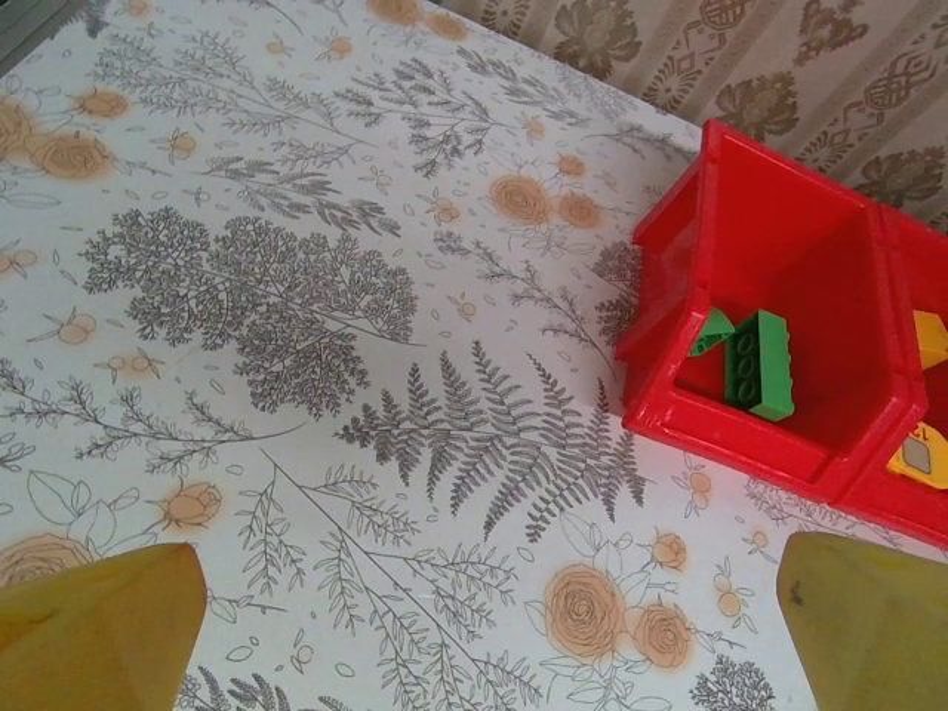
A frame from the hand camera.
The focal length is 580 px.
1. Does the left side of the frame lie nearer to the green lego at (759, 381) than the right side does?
no
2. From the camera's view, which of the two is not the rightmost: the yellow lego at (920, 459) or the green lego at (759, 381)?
the green lego
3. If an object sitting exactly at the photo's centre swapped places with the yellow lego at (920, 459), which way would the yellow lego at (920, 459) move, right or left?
left
